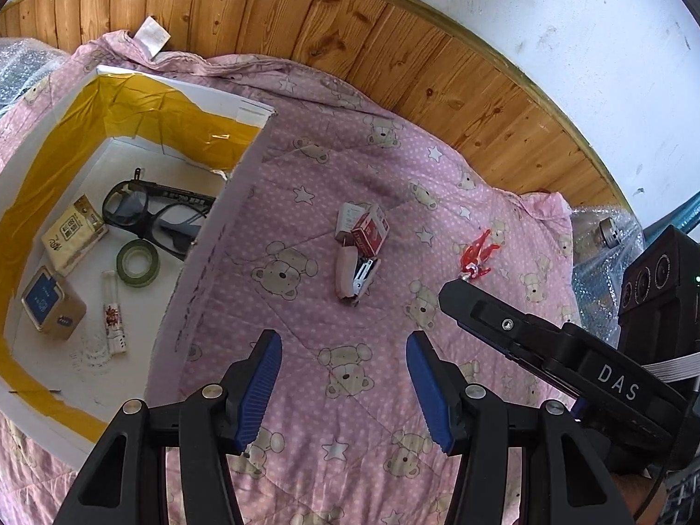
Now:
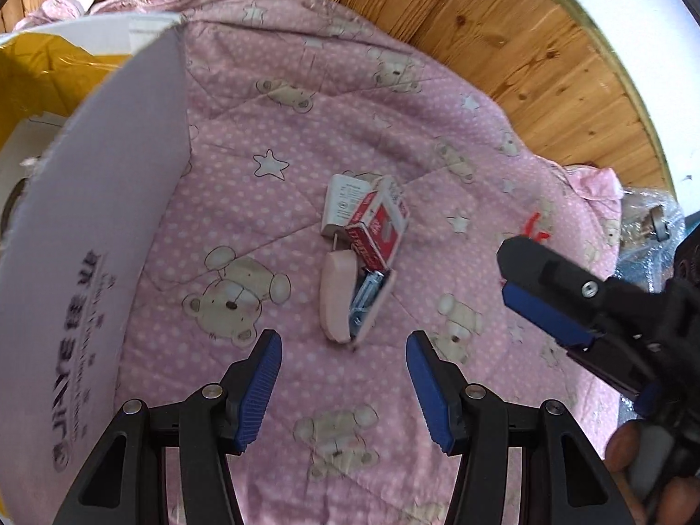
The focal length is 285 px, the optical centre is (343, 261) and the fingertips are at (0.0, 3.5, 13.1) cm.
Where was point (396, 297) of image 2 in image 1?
[381, 278]
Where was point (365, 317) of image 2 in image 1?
[362, 285]
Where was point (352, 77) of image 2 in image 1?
[353, 138]
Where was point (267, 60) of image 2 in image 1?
[297, 123]
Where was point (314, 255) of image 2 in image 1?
[331, 250]
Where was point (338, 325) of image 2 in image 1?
[346, 289]
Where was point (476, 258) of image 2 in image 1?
[437, 260]
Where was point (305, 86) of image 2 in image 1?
[322, 144]
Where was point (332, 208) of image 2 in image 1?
[343, 222]
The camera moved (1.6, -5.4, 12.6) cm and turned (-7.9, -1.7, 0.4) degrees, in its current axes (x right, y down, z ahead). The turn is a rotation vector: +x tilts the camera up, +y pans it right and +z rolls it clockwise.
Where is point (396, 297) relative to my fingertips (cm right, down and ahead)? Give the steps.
In image 1: (381, 278)
Lens distortion: small
With the camera's turn undone = (381, 278) rotated by (7.9, 1.7, -0.4) degrees = (390, 238)
Disparity in y = 238 - 297 = -59 px
Pixels from centre = 238 - 261 = -23 px
Depth = (focal length * move down - pixels from centre * move ahead) / disparity = (285 * (-5.4) - (-23) * 12.6) / (-59) = (-1539 - (-289.8)) / (-59) = -1249.2 / (-59) = 21.2 cm
Right of the camera = (x - centre x) * depth / focal length = (396 - 343) * 21.2 / 285 = 3.9 cm
Down from the camera = (y - centre y) * depth / focal length = (297 - 261) * 21.2 / 285 = 2.7 cm
Offset = (right, down, depth) - fingertips = (3.9, 2.7, 21.2) - (0.0, 3.5, 13.1) = (3.9, -0.8, 8.1) cm
Would closing now pinch that exact spot? no
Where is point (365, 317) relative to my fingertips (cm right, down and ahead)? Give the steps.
In image 1: (362, 285)
Lens distortion: small
With the camera's turn undone = (362, 285) rotated by (7.9, 1.7, -0.4) degrees = (371, 245)
Disparity in y = 245 - 317 = -72 px
Pixels from centre = 245 - 261 = -16 px
Depth = (focal length * move down - pixels from centre * move ahead) / disparity = (285 * (-5.4) - (-16) * 12.6) / (-72) = (-1539 - (-201.6)) / (-72) = -1337.4 / (-72) = 18.6 cm
Right of the camera = (x - centre x) * depth / focal length = (365 - 343) * 18.6 / 285 = 1.4 cm
Down from the camera = (y - centre y) * depth / focal length = (317 - 261) * 18.6 / 285 = 3.7 cm
Offset = (right, down, depth) - fingertips = (1.4, 3.7, 18.6) - (0.0, 3.5, 13.1) = (1.4, 0.2, 5.5) cm
Would closing now pinch that exact spot? no
